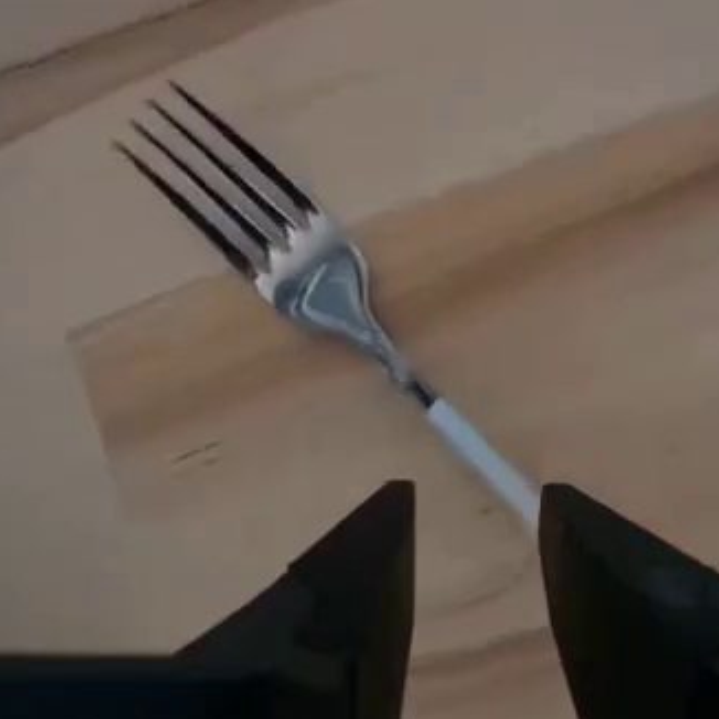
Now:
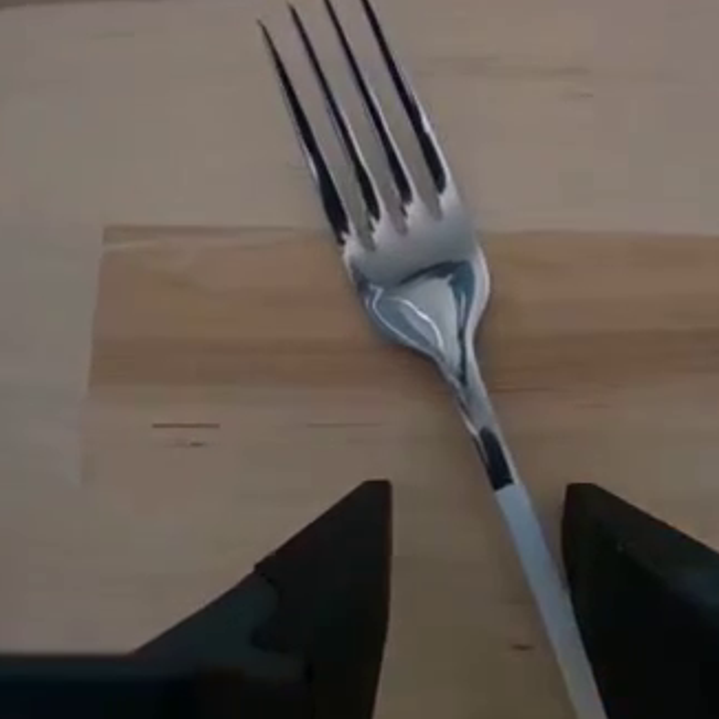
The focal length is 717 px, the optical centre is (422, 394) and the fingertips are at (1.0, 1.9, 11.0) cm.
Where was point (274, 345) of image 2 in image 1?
[232, 368]
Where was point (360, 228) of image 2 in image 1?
[258, 260]
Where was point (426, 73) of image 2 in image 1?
[252, 124]
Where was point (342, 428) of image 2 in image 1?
[305, 411]
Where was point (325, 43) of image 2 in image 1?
[176, 143]
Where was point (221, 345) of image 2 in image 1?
[193, 383]
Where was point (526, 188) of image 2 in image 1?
[361, 183]
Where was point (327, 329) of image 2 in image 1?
[264, 342]
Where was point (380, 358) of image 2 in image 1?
[313, 349]
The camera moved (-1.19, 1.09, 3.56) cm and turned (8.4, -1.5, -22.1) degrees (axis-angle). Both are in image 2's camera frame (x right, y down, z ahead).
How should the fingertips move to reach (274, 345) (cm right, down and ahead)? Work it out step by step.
Same point in image 1: (232, 368)
Lens distortion: small
Corrected for the turn = (232, 368) rotated by (-8.4, 1.5, 22.1) degrees = (255, 405)
Disparity in y = 405 - 345 = 60 px
Pixels from centre = 405 - 394 = 11 px
Depth = (focal length * move down - pixels from centre * move ahead) / disparity = (717 * 1.09 - 11 * 3.56) / 60 = (781.53 - 39.16) / 60 = 742.37 / 60 = 12.4 cm
Right of the camera = (x - centre x) * depth / focal length = (274 - 422) * 12.4 / 717 = -2.6 cm
Down from the camera = (y - centre y) * depth / focal length = (345 - 394) * 12.4 / 717 = -0.8 cm
Offset = (right, down, depth) - fingertips = (-2.6, -0.8, 12.4) - (1.0, 1.9, 11.0) = (-3.6, -2.7, 1.4) cm
Would the fingertips close on that exact spot? no
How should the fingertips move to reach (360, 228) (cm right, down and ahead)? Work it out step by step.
Same point in image 1: (258, 260)
Lens distortion: small
Corrected for the turn = (258, 260) rotated by (-8.4, 1.5, 22.1) degrees = (322, 318)
Disparity in y = 318 - 228 = 90 px
Pixels from centre = 318 - 394 = -76 px
Depth = (focal length * move down - pixels from centre * move ahead) / disparity = (717 * 1.09 - (-76) * 3.56) / 90 = (781.53 - (-270.56)) / 90 = 1052.09 / 90 = 11.7 cm
Right of the camera = (x - centre x) * depth / focal length = (360 - 422) * 11.7 / 717 = -1.0 cm
Down from the camera = (y - centre y) * depth / focal length = (228 - 394) * 11.7 / 717 = -2.7 cm
Offset = (right, down, depth) - fingertips = (-1.0, -2.7, 11.7) - (1.0, 1.9, 11.0) = (-2.0, -4.6, 0.7) cm
Would the fingertips close on that exact spot? no
